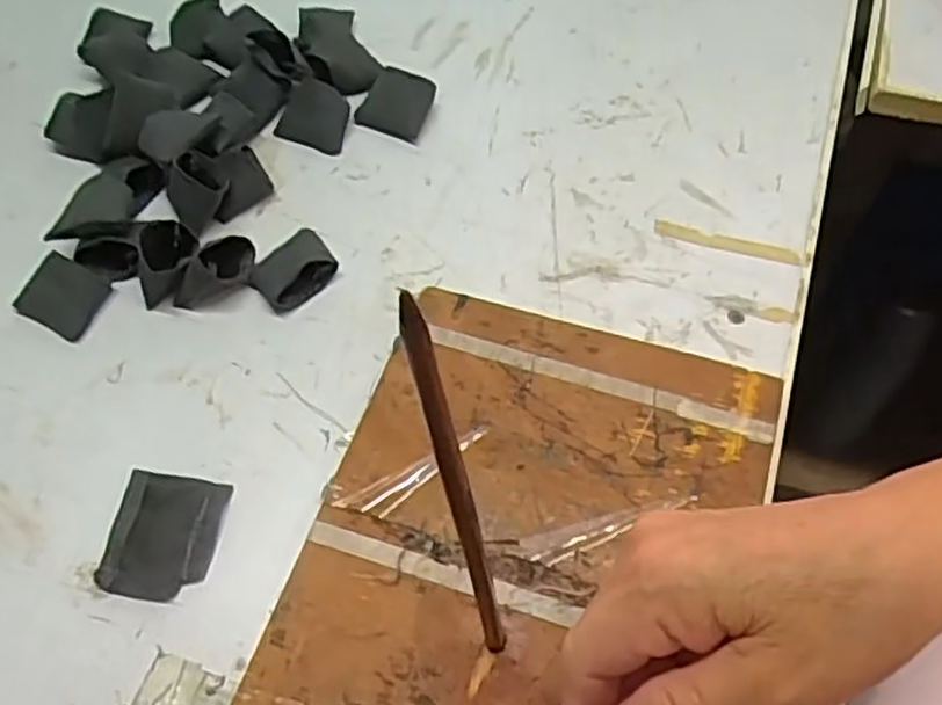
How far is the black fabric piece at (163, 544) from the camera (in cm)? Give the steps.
Opposite edges: (180, 476), (142, 600)
Physical size ≈ 5.7 cm
Apparent size = √((180 − 142)² + (600 − 476)²) = 130 px
Focal length ≈ 840 px
Distance = focal length × physical size / apparent size = 840 × 5.7 / 130 = 36.8 cm
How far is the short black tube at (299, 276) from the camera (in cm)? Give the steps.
Opposite edges: (263, 297), (327, 247)
Physical size ≈ 4.2 cm
Apparent size = √((327 − 263)² + (297 − 247)²) = 81 px
Distance = focal length × physical size / apparent size = 840 × 4.2 / 81 = 43.6 cm
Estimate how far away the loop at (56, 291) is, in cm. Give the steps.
Opposite edges: (83, 266), (43, 325)
Physical size ≈ 3.7 cm
Apparent size = √((83 − 43)² + (325 − 266)²) = 71 px
Distance = focal length × physical size / apparent size = 840 × 3.7 / 71 = 43.8 cm
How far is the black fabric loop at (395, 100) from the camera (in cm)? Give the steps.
Opposite edges: (367, 93), (428, 115)
Physical size ≈ 3.7 cm
Apparent size = √((428 − 367)² + (115 − 93)²) = 65 px
Distance = focal length × physical size / apparent size = 840 × 3.7 / 65 = 47.8 cm
